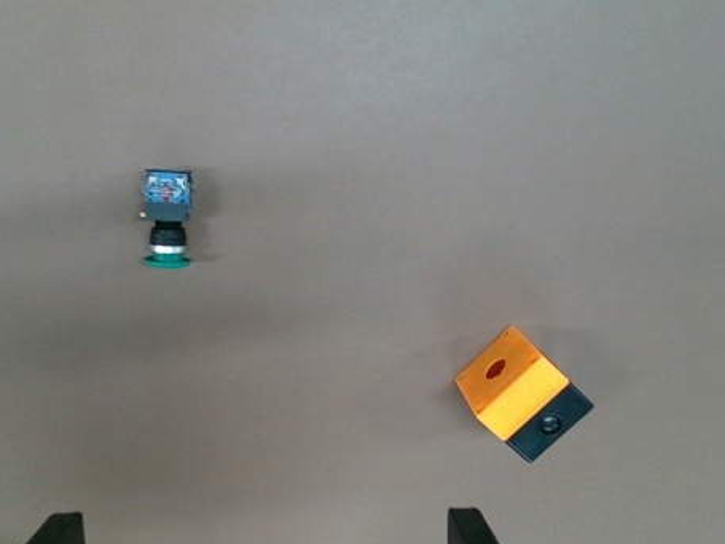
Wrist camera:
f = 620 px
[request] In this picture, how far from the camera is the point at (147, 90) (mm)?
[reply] ~476 millimeters.
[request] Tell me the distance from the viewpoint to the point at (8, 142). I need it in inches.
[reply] ~18.7 inches.
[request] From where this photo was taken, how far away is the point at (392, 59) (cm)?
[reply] ~48.9 centimeters.
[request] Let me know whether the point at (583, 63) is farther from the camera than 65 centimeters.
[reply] No.
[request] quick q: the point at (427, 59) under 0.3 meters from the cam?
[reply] No.
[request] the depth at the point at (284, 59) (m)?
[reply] ~0.481 meters.
